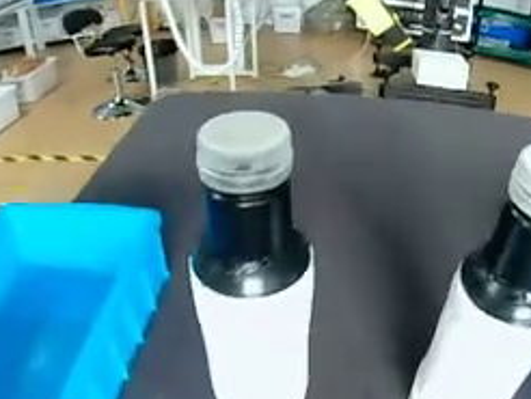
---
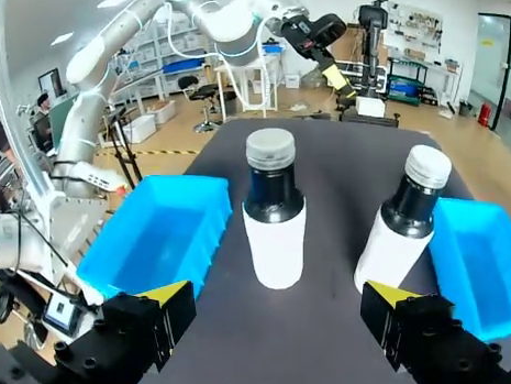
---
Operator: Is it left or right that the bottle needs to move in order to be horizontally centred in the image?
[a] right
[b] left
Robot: b
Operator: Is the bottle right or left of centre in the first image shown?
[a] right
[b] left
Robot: a
